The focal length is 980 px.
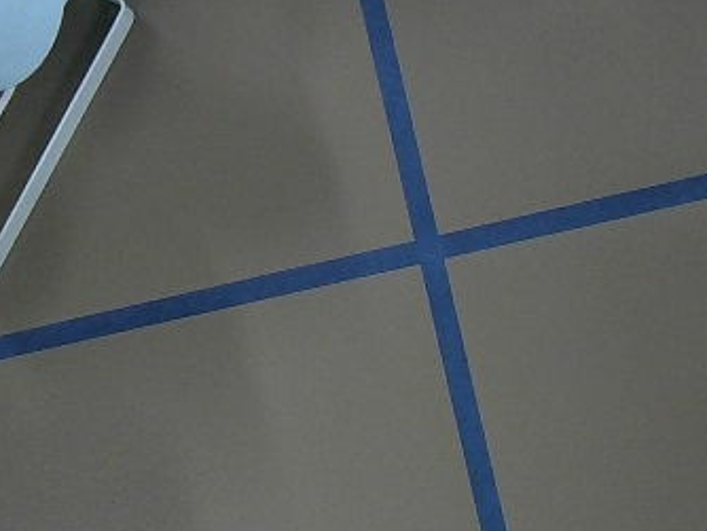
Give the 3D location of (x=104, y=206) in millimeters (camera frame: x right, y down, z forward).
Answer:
(-104, -25, 412)

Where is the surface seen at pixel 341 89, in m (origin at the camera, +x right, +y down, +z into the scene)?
(-0.005, -0.073, 0.410)

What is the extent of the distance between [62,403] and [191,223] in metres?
0.09

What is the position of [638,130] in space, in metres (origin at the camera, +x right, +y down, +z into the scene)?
(0.115, -0.054, 0.401)

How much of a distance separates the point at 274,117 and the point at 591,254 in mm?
141

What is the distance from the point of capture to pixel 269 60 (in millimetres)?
412

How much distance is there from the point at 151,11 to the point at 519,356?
211 millimetres

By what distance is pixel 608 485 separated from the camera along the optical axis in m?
0.39

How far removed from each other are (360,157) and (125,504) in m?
0.17

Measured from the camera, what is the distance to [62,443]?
406mm

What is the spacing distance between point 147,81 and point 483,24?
0.14m

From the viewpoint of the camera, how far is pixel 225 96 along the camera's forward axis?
1.353ft

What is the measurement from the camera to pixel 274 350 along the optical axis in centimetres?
40.3

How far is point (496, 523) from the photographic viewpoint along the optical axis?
39.3cm

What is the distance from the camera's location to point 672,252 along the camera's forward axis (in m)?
0.40

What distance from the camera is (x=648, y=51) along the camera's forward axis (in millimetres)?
403

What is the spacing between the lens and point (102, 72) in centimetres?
41.4

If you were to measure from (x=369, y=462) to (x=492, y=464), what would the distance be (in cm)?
4.9
